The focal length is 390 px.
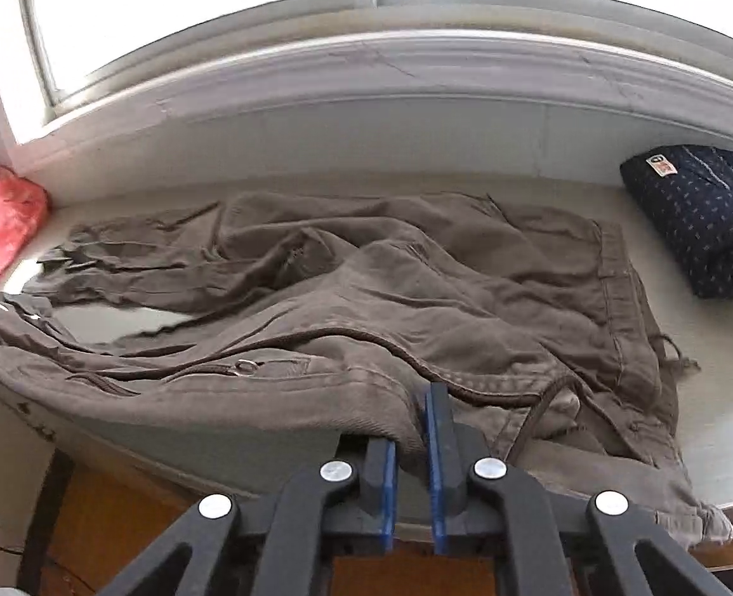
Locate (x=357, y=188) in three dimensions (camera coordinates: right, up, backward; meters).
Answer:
(-0.013, 0.144, -0.499)

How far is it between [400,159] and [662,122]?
0.369 meters

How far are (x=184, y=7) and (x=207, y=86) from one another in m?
0.140

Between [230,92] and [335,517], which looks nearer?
[335,517]

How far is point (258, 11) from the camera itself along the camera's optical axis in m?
0.414

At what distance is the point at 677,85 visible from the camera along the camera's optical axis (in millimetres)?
303

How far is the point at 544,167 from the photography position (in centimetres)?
46.0

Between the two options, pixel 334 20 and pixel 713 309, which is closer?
pixel 713 309

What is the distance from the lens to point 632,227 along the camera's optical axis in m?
0.365

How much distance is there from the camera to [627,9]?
347 mm

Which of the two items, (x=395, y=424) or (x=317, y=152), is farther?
(x=317, y=152)

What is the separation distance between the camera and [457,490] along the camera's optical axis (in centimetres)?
7.1

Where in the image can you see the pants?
(385, 303)

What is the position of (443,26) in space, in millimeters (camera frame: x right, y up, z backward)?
(89, 344, -400)

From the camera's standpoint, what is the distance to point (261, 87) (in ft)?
1.504

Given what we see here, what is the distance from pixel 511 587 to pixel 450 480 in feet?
0.095

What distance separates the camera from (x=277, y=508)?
6.7 cm

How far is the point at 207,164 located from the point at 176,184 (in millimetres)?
89
